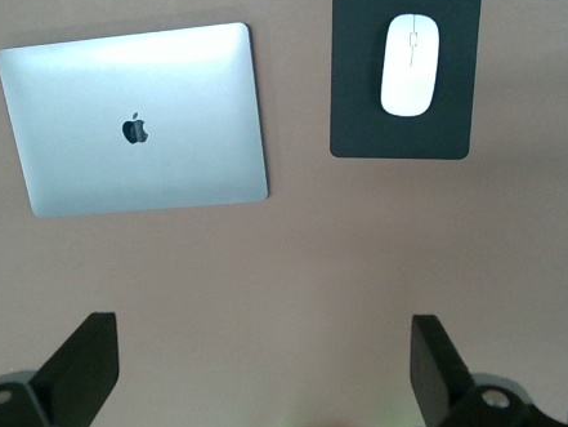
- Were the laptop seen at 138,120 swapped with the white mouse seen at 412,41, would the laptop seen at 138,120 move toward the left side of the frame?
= no
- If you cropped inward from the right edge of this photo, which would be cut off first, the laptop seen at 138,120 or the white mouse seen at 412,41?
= the white mouse
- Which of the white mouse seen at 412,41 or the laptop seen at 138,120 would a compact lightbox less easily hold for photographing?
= the laptop
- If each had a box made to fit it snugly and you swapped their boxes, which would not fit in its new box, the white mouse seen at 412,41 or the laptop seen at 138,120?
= the laptop
